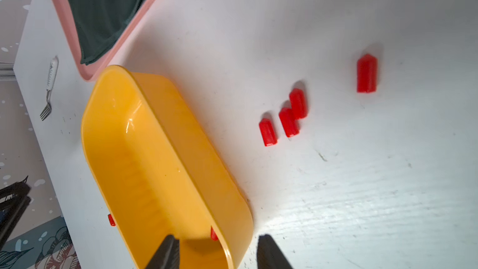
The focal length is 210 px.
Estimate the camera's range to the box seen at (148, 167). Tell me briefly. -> Somewhere near 30.9 centimetres.
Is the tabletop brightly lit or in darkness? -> Brightly lit
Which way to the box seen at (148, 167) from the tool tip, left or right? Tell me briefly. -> My answer: left.
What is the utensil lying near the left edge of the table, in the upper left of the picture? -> A fork
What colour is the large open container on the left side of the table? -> The large open container is yellow.
